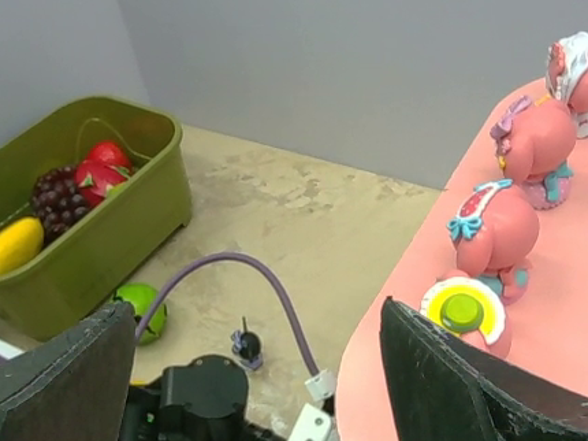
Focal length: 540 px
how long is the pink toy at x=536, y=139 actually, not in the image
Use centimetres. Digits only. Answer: 6.6
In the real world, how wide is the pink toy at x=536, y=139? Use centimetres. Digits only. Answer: 4.2
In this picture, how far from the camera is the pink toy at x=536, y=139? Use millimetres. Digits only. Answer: 289
